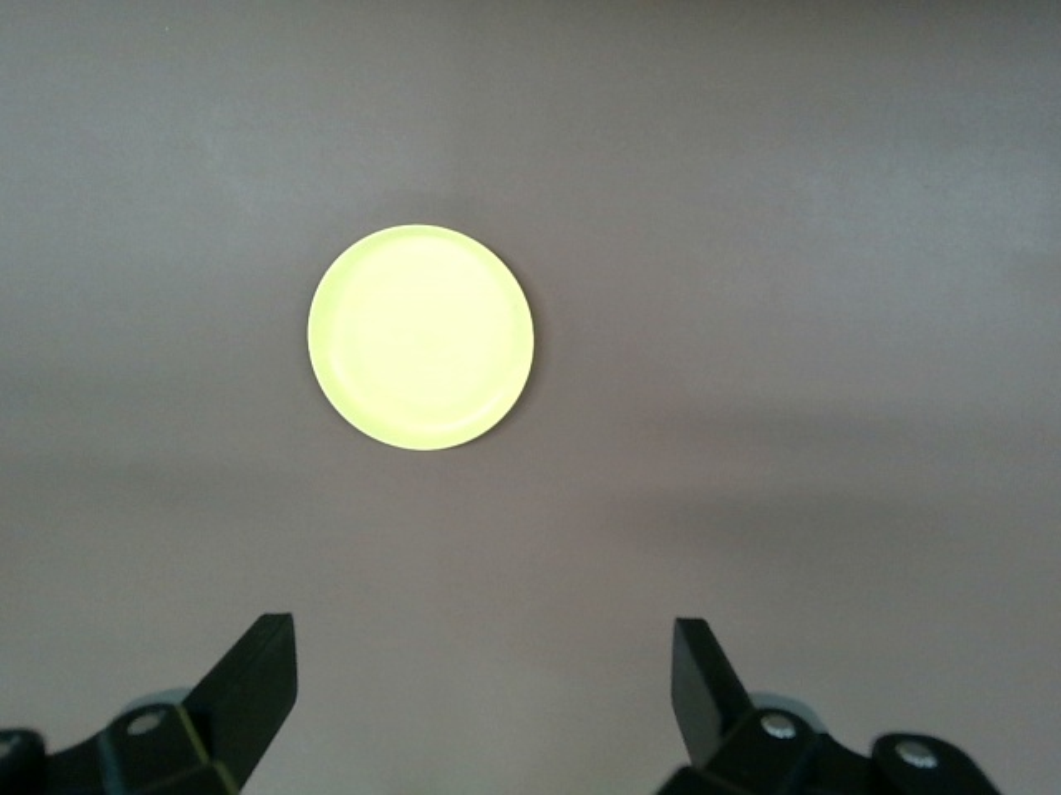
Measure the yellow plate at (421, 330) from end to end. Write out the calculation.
Actual span ≈ 18.5 cm
Opposite edges: (421, 226), (421, 449)
Span in the image = 449 - 226 = 223 px
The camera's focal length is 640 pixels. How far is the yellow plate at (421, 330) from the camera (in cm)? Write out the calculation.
Distance = focal length × actual span / span in the image = 640 × 18.5 / 223 = 53.1 cm
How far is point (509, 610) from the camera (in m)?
0.584
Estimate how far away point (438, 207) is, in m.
0.521
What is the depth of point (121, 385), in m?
0.551
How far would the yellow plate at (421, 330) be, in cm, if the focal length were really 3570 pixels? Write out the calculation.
Distance = focal length × actual span / span in the image = 3570 × 18.5 / 223 = 296.2 cm
